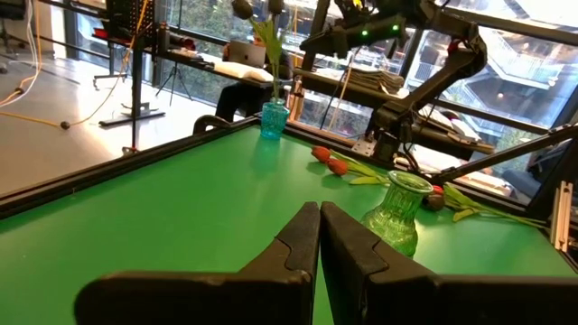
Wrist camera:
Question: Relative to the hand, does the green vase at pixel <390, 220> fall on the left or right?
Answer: right

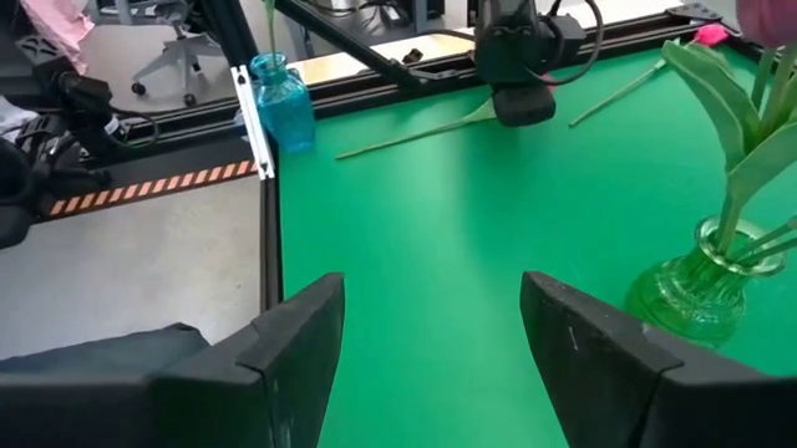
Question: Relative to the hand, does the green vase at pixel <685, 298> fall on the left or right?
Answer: right

